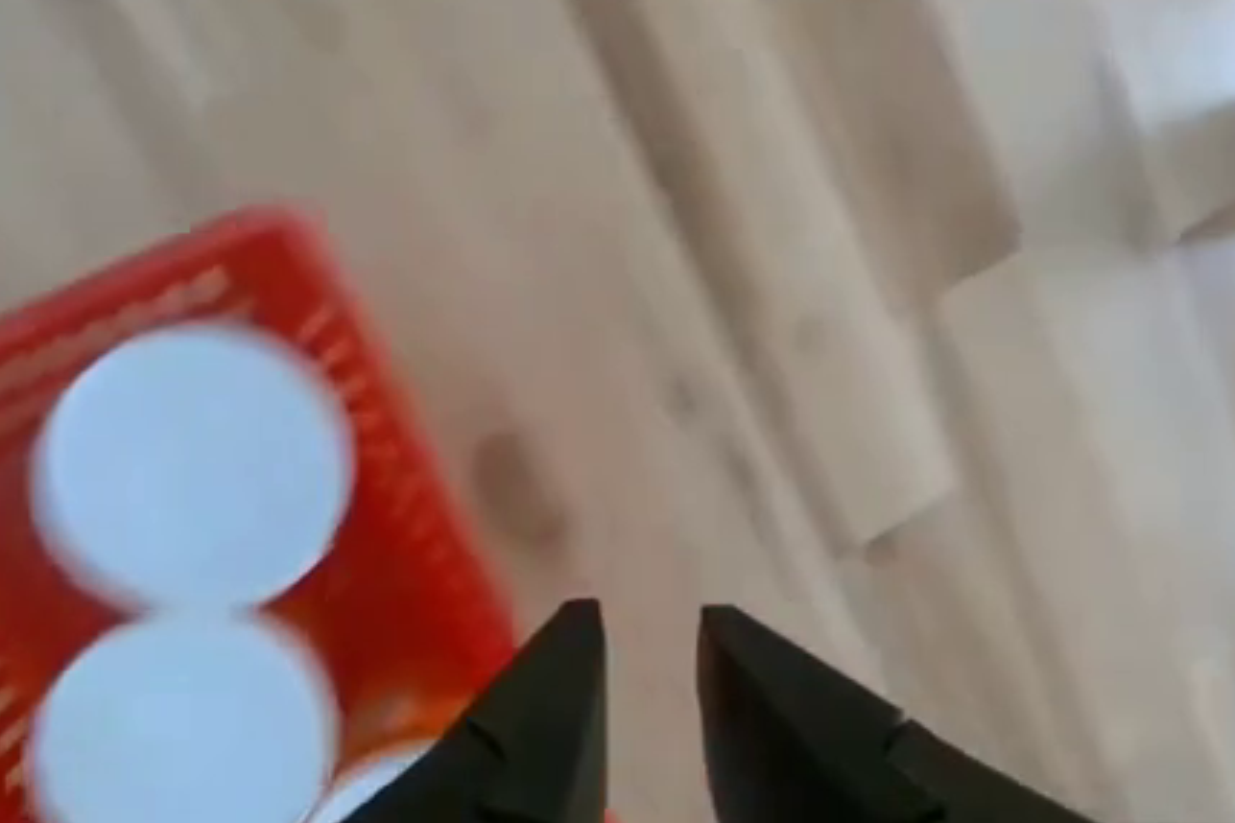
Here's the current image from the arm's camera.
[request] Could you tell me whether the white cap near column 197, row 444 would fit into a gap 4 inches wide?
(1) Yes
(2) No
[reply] (1) Yes
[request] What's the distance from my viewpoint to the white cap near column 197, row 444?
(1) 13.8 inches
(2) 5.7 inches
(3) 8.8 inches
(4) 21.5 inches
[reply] (2) 5.7 inches
